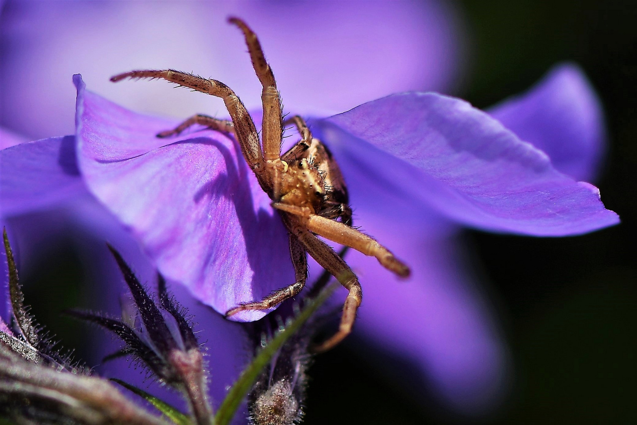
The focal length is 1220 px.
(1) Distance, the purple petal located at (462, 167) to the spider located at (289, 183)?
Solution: 1.1 centimetres
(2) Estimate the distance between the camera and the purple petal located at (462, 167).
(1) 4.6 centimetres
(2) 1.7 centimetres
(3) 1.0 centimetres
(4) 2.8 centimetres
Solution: (1)
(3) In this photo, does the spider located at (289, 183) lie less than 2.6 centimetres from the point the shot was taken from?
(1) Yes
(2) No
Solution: (2)
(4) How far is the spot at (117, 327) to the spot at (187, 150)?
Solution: 0.8 centimetres
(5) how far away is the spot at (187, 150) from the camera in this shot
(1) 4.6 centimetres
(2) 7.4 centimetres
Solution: (1)
